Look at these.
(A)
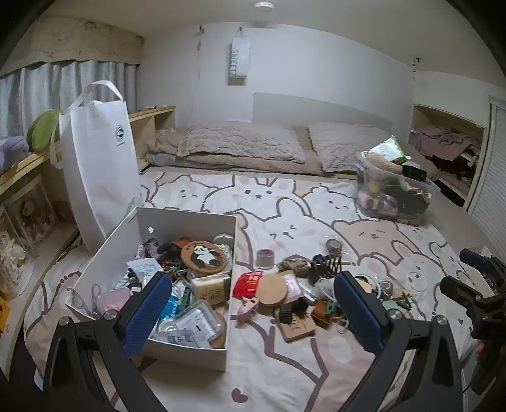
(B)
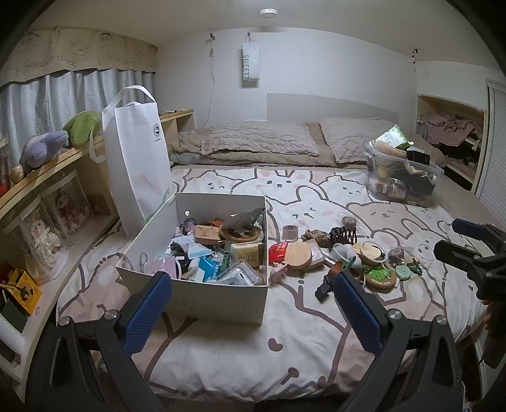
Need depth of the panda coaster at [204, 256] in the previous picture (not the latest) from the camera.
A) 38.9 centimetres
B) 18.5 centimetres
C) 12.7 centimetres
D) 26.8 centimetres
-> A
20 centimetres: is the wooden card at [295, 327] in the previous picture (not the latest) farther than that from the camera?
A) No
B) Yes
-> B
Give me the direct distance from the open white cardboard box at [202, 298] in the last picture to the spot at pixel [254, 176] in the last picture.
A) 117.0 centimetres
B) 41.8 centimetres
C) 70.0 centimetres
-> C
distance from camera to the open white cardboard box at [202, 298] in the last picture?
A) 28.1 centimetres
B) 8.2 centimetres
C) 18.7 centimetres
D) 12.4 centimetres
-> A
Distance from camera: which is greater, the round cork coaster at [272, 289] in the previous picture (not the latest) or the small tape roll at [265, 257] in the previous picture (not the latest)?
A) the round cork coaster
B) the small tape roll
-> B
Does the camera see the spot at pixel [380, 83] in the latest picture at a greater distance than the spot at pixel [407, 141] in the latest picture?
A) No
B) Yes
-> B
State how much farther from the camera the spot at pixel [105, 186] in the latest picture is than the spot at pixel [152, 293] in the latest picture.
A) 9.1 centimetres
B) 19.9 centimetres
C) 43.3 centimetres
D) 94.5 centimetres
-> C
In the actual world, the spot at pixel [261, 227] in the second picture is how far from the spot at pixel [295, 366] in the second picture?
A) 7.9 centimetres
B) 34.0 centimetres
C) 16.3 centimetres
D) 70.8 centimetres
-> B
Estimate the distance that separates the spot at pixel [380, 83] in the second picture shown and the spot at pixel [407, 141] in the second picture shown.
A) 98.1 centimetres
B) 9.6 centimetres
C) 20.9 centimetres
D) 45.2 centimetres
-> A
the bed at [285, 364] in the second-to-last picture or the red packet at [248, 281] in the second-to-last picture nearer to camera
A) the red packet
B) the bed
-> B
